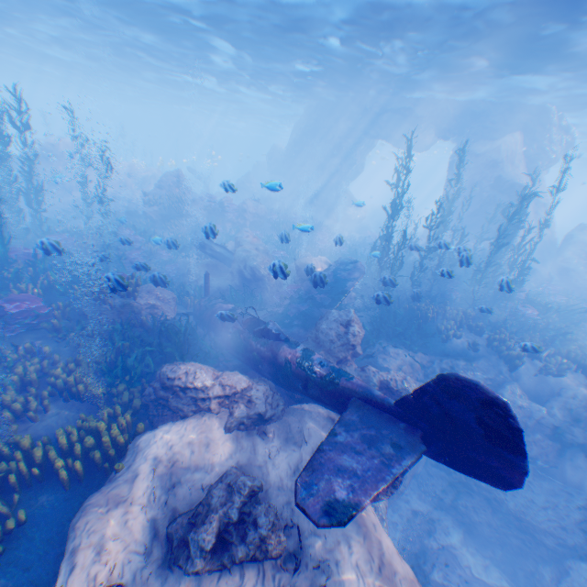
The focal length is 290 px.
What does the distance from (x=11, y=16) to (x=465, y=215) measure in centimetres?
3524

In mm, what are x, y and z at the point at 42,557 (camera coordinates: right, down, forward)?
(-3953, 4155, 4625)

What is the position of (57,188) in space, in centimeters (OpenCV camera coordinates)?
(-1911, -850, 2375)

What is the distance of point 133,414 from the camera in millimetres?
7133

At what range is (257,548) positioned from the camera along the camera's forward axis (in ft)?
13.8

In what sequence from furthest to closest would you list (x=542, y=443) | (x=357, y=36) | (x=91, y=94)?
(x=91, y=94)
(x=357, y=36)
(x=542, y=443)

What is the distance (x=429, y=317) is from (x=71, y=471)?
13.2 metres

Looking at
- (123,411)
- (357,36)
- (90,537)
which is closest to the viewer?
(90,537)

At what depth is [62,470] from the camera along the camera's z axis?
17.5 ft

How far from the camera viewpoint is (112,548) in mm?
4141

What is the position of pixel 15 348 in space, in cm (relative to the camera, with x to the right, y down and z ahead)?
(-789, 155, 832)

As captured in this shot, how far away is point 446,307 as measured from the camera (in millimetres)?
13547

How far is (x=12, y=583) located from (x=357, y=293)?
48.8ft

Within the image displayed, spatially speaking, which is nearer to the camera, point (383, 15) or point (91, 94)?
point (383, 15)

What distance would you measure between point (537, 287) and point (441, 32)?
16.7 meters

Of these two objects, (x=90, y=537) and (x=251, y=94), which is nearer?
(x=90, y=537)

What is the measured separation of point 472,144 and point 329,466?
86.4 feet

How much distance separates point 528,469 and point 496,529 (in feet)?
8.68

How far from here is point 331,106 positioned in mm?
29438

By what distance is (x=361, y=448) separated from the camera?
16.1 ft

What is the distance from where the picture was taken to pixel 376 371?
8.45 m

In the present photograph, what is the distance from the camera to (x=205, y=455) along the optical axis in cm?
590

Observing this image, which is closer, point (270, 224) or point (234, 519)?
point (234, 519)
